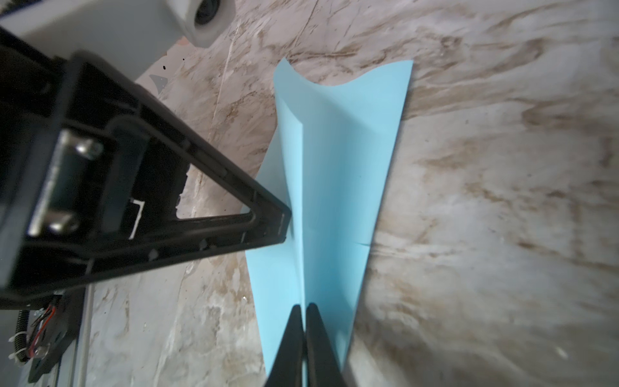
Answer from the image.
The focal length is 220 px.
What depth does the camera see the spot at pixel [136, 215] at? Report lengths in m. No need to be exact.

0.12 m

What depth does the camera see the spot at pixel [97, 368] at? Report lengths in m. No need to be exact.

0.18 m

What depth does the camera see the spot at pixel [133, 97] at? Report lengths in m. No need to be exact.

0.07 m

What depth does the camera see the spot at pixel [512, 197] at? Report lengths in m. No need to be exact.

0.08 m

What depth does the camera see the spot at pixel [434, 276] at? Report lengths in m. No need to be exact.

0.08 m

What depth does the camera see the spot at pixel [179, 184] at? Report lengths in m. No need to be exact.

0.13 m

